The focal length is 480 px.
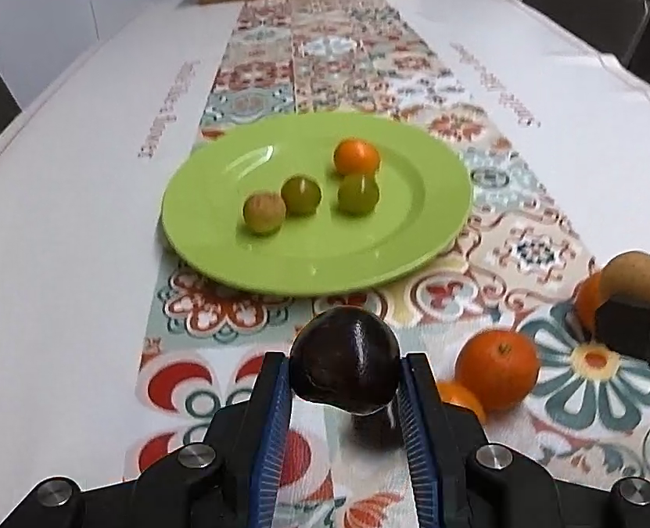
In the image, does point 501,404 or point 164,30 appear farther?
point 164,30

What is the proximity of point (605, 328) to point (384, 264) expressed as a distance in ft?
0.501

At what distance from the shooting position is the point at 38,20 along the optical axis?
1.243m

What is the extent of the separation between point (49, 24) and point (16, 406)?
1.611 metres

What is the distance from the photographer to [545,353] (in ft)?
0.784

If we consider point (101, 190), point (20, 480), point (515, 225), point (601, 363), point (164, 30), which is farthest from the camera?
point (164, 30)

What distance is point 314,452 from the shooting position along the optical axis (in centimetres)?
21.0

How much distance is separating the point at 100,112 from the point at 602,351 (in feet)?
1.849

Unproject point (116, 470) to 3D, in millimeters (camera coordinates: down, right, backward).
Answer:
(101, -101, -203)

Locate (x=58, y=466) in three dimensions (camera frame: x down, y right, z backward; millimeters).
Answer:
(104, -136, -203)

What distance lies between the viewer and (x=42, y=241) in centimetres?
33.9

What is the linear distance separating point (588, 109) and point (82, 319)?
52.9cm

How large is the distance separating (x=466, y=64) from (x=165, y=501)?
61.1 centimetres

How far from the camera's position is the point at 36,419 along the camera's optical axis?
0.223 meters

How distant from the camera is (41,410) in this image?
0.227 m

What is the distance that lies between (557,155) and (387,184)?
0.560ft

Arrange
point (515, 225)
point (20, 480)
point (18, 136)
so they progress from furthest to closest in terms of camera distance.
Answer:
1. point (18, 136)
2. point (515, 225)
3. point (20, 480)

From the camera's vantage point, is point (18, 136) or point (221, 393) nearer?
point (221, 393)

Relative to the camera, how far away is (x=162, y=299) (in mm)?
287

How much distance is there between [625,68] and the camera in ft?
1.931

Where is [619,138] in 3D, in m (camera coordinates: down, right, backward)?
(-0.126, 0.300, -0.413)

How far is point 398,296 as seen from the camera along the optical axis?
0.277 meters

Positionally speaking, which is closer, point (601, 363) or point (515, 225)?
point (601, 363)
